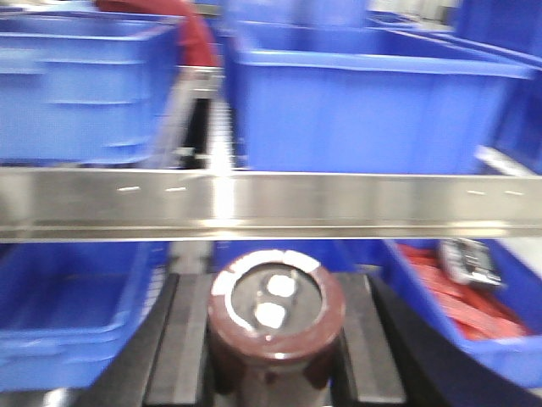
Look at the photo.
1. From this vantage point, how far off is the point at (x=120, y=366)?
about 0.076 m
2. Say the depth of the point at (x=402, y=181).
about 0.565 m
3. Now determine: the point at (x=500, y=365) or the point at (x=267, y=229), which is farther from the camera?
the point at (x=500, y=365)
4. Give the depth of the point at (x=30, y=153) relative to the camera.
about 0.554 m
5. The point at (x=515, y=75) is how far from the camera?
about 0.581 m
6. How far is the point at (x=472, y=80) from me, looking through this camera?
about 0.566 m
